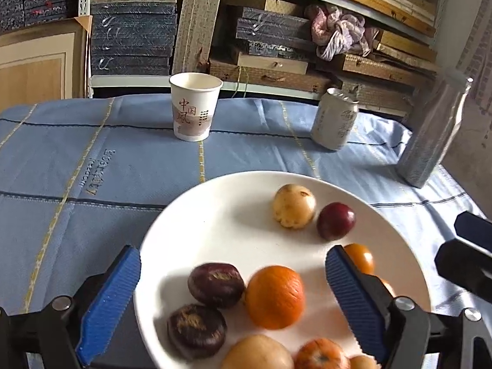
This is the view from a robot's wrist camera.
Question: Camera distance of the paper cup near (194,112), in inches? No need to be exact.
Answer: About 14 inches

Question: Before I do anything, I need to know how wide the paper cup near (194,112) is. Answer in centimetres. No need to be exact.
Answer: About 6 centimetres

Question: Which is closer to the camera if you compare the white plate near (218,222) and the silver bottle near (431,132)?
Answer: The white plate

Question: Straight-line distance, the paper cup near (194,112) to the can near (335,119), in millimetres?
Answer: About 215 millimetres

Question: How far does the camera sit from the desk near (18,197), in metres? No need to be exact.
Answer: About 0.23 metres

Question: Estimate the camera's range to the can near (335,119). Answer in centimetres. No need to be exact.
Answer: About 39 centimetres

